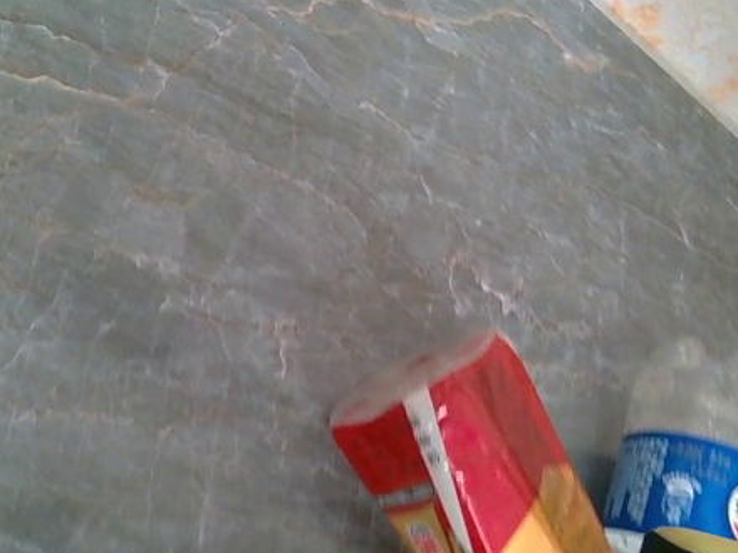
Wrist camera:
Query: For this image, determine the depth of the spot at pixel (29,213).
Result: 21.5 centimeters
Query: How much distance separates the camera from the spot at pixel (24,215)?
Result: 21.4 centimeters
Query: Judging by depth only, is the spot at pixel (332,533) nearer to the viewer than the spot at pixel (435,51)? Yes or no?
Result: Yes
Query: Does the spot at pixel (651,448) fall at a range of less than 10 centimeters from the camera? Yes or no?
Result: No
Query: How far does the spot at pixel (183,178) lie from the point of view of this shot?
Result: 24.7 centimeters
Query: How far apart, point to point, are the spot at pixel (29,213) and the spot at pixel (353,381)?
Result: 13.0 centimeters
